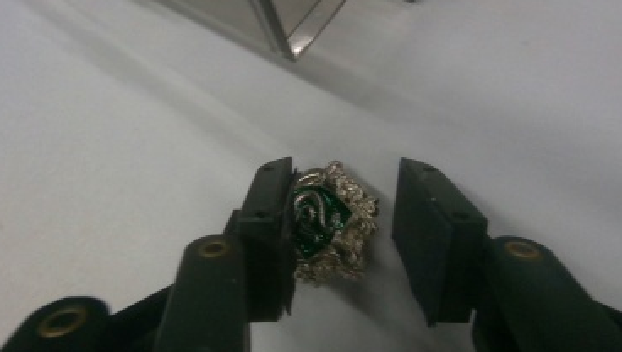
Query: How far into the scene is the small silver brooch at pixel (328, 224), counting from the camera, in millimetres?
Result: 96 millimetres from the camera.
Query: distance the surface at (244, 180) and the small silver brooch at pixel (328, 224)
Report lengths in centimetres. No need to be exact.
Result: I get 5 centimetres.
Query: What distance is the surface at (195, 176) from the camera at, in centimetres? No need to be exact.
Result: 13 centimetres, roughly.
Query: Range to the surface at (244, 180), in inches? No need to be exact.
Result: Somewhere near 5 inches.
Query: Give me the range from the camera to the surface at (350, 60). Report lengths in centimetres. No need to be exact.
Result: 14 centimetres, roughly.
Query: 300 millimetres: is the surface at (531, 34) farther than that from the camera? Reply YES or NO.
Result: NO
